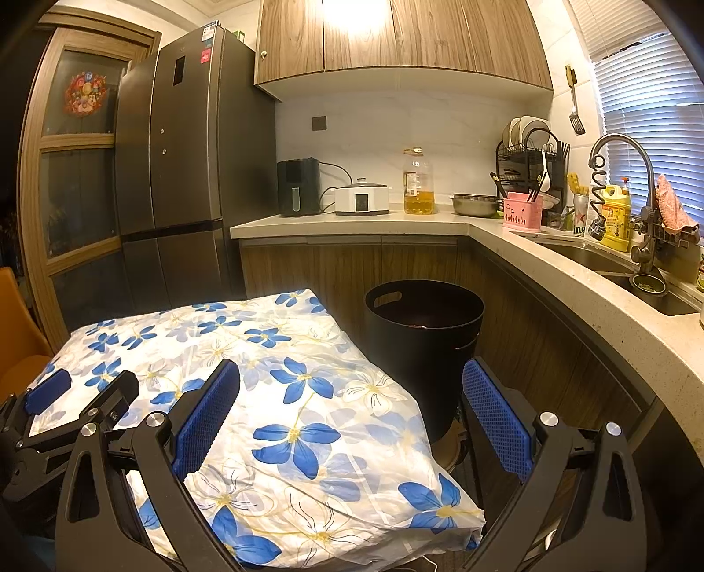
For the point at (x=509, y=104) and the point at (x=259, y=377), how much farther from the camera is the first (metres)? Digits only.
0.763

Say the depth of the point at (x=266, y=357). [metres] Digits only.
0.440

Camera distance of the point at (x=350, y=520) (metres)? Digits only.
0.203

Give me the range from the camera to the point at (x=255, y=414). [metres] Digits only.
0.325

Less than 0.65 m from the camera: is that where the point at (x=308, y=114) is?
nope

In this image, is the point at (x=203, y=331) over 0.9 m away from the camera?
nope

